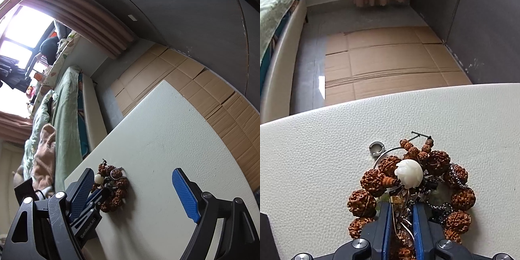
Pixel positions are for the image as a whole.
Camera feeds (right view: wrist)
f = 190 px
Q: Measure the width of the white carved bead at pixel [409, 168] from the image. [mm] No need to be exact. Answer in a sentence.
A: A gripper closing on the white carved bead at pixel [409, 168] needs an opening of about 15 mm.
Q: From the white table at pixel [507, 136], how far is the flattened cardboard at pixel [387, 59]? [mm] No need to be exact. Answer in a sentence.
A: The segment joining the white table at pixel [507, 136] and the flattened cardboard at pixel [387, 59] has a length of 830 mm.
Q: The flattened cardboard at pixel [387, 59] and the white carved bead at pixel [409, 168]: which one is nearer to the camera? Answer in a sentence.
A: Comparing how far the flattened cardboard at pixel [387, 59] and the white carved bead at pixel [409, 168] are from the camera, the nearer is the white carved bead.
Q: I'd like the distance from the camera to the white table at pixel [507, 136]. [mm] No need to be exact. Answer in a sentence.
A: In this image, the depth of the white table at pixel [507, 136] is roughly 170 mm.
